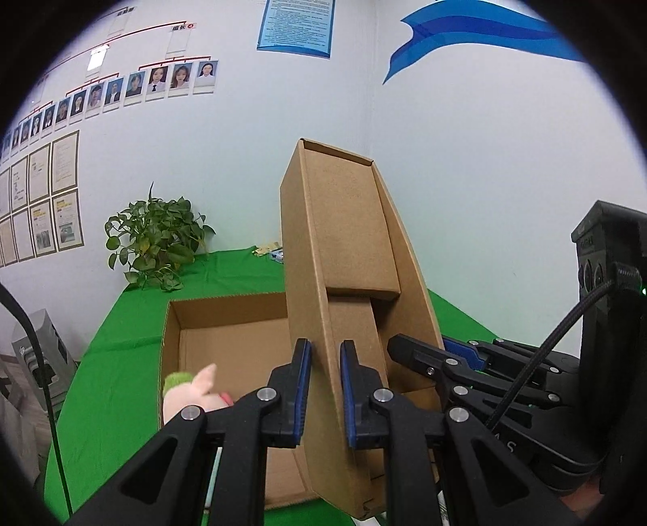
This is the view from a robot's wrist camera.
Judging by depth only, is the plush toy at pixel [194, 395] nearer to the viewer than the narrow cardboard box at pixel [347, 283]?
nope

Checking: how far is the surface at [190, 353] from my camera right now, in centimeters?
38.8 centimeters

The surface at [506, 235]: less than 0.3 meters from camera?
nope

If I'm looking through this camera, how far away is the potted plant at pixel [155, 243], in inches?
31.1 inches

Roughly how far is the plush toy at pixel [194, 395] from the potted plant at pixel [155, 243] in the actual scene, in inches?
30.6 inches

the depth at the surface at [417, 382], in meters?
0.151 meters

